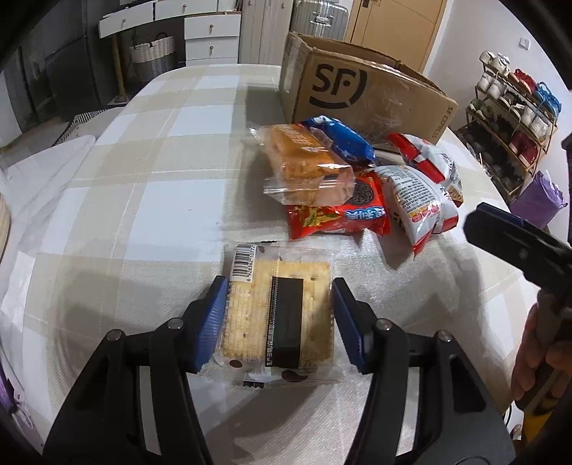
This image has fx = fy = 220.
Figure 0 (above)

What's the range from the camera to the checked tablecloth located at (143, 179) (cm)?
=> That's 18.7 cm.
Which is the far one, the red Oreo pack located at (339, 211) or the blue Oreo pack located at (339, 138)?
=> That would be the blue Oreo pack.
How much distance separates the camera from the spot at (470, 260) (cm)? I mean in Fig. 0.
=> Roughly 17.0 cm.
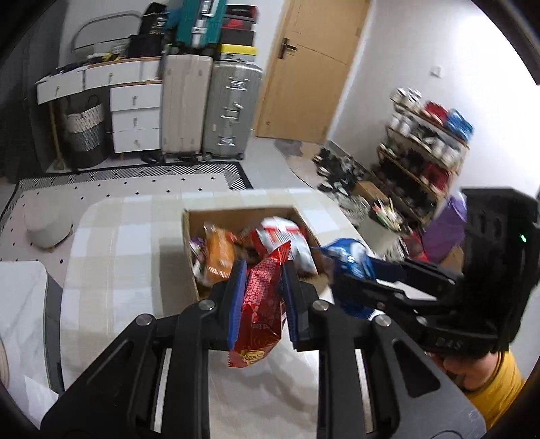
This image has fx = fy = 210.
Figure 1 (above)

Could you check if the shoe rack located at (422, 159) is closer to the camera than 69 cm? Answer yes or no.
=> no
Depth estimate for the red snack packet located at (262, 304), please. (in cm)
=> The red snack packet located at (262, 304) sits about 10.2 cm away.
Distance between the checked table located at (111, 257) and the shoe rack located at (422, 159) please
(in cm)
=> Around 207.3 cm.
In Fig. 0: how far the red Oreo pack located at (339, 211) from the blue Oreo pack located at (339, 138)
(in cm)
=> Just about 7.9 cm.
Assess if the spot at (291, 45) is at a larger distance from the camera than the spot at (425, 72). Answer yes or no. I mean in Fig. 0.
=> no
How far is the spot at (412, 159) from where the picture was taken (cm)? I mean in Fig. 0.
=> About 19.9 cm.
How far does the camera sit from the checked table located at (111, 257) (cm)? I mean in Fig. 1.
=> The camera is 35.3 cm from the checked table located at (111, 257).
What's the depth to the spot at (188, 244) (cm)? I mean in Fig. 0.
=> Approximately 15.2 cm.
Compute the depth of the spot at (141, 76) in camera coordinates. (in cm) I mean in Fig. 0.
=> Around 115.5 cm.
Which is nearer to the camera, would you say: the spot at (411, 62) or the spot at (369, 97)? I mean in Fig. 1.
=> the spot at (411, 62)
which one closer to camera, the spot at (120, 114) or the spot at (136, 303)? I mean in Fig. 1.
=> The spot at (136, 303) is in front.
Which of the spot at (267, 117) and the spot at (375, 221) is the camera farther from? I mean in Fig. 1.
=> The spot at (267, 117).
